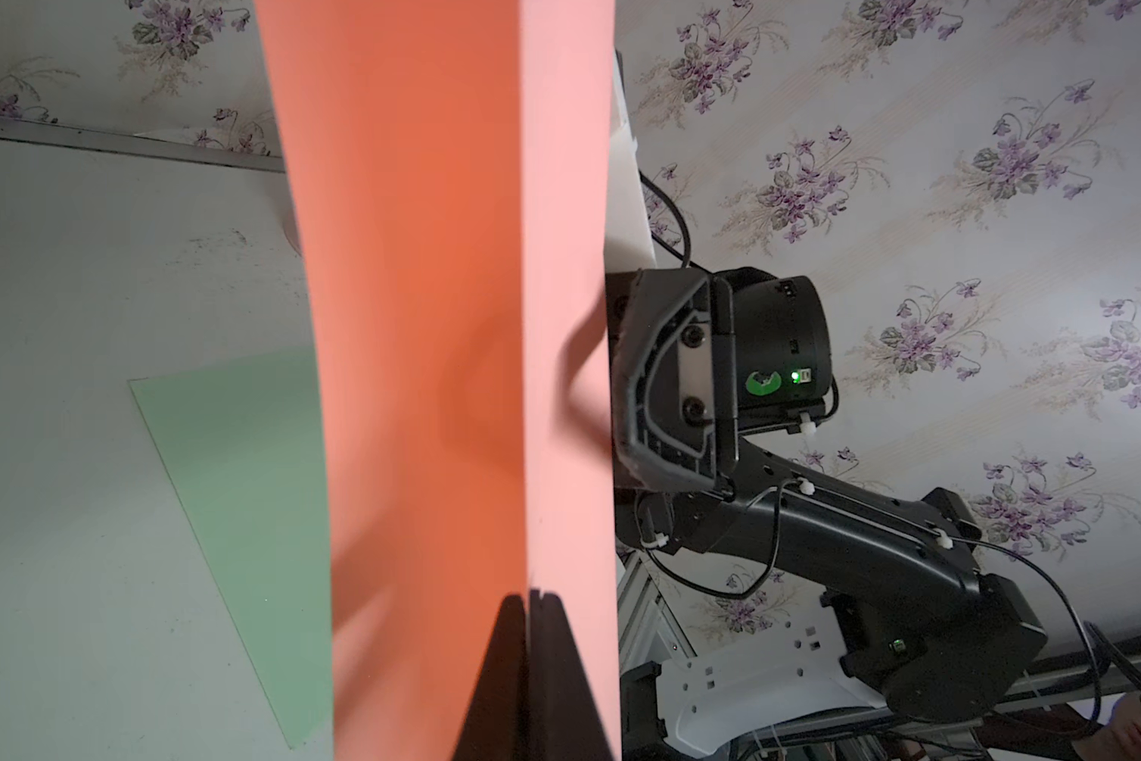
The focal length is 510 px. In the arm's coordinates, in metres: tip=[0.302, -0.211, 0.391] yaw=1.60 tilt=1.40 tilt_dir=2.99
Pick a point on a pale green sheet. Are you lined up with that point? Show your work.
Pale green sheet: at (234, 511)
Spot straight below the gripper: below the image
Error right in the image ~ 0.032 m
Error up in the image ~ 0.190 m
Image right, in the arm's axes = (cos(yaw), sin(yaw)) = (cos(1.60), sin(1.60)) = (-0.029, 1.000)
Image up, in the arm's axes = (-sin(yaw), cos(yaw)) = (-1.000, -0.029)
Move = error right * image right + error up * image up = 0.032 * (-0.029, 1.000) + 0.190 * (-1.000, -0.029) = (-0.191, 0.026) m
Goal = tip + move = (0.302, -0.211) + (-0.191, 0.026) = (0.111, -0.185) m
Distance to move = sqrt((-0.191)**2 + 0.026**2) = 0.193 m
Lined up (within 0.02 m)? 0.193 >= 0.02, so no
